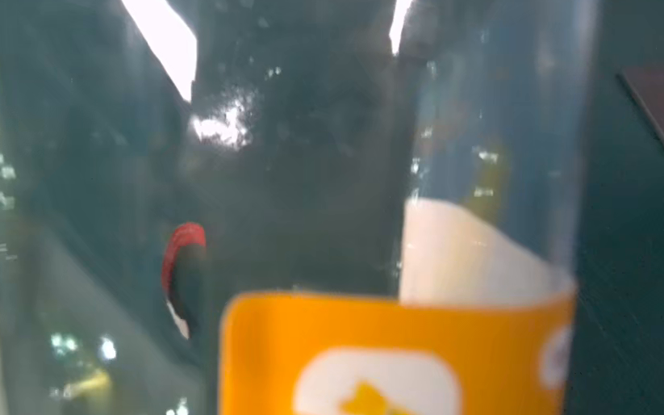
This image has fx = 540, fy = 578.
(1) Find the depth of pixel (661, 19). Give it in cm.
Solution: Roughly 40.8 cm.
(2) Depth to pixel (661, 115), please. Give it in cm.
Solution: Approximately 36.0 cm.
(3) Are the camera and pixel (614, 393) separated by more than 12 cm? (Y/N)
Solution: Y
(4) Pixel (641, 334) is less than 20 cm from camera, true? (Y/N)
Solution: N
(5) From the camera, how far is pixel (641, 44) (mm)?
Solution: It's about 394 mm away.
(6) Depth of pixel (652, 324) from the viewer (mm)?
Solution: Estimated at 290 mm.
